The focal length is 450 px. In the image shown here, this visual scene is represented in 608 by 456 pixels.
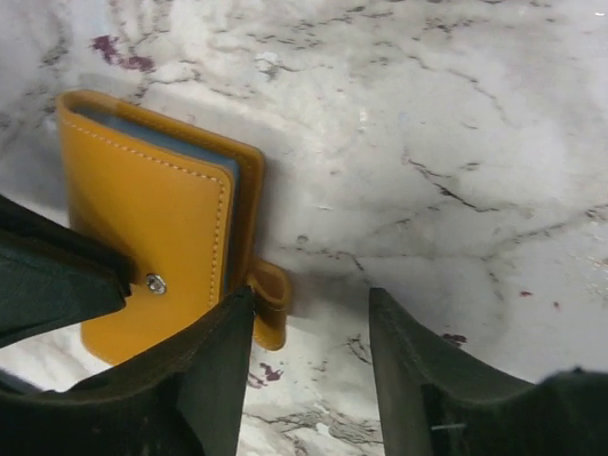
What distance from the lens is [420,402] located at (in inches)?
2.51

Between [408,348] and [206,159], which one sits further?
[206,159]

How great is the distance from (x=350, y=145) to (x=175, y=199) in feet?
0.181

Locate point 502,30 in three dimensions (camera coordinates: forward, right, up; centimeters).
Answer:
(10.5, 4.7, 4.7)

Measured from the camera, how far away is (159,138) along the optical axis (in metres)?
0.150

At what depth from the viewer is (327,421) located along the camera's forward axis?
18.6cm

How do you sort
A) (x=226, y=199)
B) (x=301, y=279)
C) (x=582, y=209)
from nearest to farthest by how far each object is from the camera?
(x=582, y=209)
(x=226, y=199)
(x=301, y=279)

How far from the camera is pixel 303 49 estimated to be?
0.127 m

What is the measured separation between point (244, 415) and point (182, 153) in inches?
5.09

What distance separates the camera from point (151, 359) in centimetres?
8.9

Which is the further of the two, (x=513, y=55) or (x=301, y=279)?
(x=301, y=279)

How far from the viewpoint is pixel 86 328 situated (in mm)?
188

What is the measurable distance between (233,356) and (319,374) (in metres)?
0.071

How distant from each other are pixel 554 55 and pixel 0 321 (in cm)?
16.6

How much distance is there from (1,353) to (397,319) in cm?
27.8

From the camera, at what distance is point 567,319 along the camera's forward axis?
0.412ft

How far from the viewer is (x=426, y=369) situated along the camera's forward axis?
0.079 meters

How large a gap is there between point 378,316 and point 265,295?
51mm

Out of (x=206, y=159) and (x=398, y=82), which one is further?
(x=206, y=159)

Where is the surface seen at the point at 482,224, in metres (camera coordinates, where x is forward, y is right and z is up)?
(0.125, 0.051, 0.001)

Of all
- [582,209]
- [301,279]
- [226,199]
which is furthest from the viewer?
[301,279]

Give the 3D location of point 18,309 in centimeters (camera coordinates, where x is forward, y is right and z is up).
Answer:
(13.4, -8.4, -2.4)

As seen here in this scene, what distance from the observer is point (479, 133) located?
116 millimetres
